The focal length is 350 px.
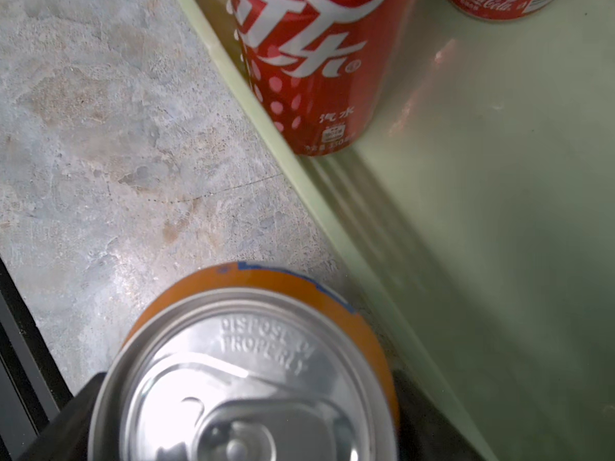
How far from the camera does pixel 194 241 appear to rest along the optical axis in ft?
0.631

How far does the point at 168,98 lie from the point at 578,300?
0.791 ft

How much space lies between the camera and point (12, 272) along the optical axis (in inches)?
7.20

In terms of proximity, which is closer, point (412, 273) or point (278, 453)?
point (278, 453)

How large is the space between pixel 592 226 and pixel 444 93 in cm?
9.5

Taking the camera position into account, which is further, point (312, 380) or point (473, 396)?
point (473, 396)

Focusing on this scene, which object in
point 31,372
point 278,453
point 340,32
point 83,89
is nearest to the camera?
point 278,453

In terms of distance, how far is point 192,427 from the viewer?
6.5 cm

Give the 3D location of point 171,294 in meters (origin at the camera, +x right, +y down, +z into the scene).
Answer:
(-0.031, 0.014, 0.075)

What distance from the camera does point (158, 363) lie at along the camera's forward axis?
6.7 cm

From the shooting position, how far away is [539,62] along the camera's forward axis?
8.65 inches

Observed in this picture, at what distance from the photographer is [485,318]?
0.618 feet

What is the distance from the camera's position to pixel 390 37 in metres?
0.129

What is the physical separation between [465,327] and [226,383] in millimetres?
151

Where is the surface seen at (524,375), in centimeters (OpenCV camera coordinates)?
(9.9, 6.4, 18.3)

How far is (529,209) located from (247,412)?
0.187 m

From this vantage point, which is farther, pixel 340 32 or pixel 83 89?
pixel 83 89

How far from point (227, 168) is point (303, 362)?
0.498 feet

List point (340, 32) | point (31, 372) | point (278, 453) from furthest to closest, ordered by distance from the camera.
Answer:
point (31, 372), point (340, 32), point (278, 453)

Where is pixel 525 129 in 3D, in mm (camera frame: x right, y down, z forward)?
(111, -49, 211)

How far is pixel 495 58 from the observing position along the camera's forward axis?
8.67 inches

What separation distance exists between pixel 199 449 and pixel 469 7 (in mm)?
237

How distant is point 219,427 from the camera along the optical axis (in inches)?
2.55
